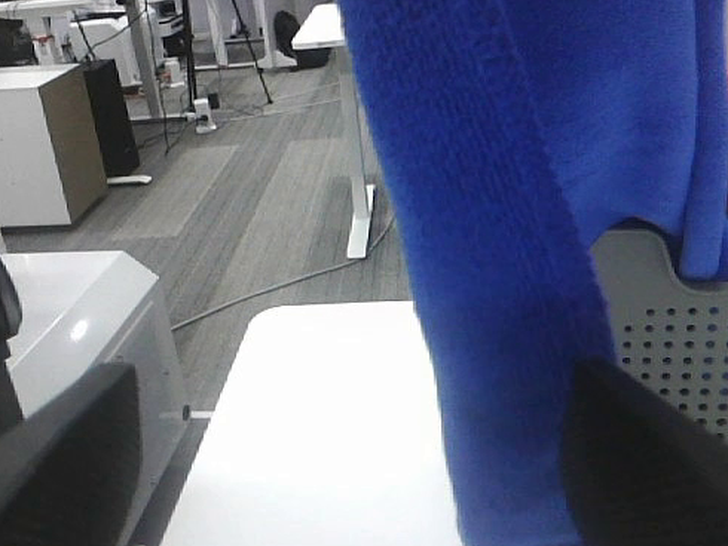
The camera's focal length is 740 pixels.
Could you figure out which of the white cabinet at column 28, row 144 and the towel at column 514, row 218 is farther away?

white cabinet

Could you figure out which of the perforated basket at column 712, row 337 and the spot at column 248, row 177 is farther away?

spot at column 248, row 177

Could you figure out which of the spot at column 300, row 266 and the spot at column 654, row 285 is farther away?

spot at column 300, row 266

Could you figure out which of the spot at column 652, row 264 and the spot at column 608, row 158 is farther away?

spot at column 652, row 264

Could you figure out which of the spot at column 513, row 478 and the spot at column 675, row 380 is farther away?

spot at column 675, row 380

